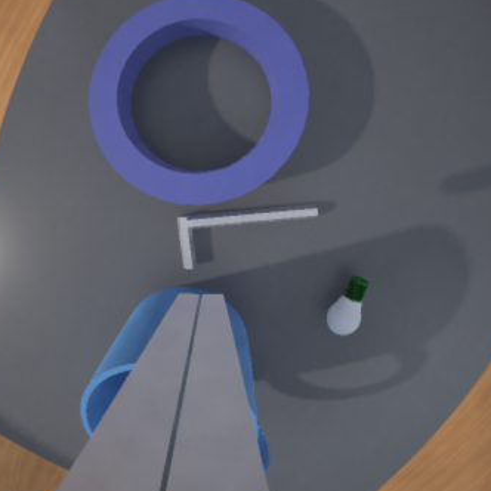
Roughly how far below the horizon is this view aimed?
74°

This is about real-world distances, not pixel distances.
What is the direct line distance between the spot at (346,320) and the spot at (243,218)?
81 mm

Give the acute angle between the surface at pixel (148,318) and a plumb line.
2°

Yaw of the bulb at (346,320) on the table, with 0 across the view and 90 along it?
73°

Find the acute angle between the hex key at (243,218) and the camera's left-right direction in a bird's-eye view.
5°

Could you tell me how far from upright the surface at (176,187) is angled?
90°

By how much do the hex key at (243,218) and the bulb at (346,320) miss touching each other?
40 mm

